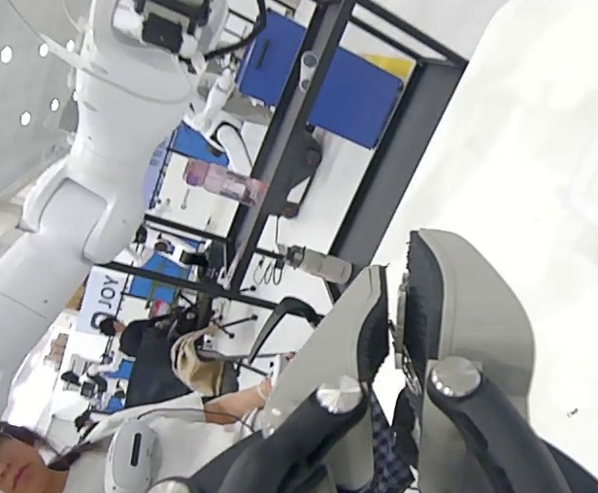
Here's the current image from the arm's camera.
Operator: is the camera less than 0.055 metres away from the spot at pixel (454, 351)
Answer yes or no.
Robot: no
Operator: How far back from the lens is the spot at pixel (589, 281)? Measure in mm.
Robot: I'd say 382 millimetres.
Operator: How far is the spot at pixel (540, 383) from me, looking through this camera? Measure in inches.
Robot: Approximately 15.8 inches.
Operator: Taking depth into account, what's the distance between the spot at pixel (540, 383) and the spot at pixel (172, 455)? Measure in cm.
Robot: Roughly 78.9 centimetres in a straight line.
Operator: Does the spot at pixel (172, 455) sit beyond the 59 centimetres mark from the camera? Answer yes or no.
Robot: yes
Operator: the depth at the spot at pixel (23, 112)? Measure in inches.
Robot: Its depth is about 261.9 inches.
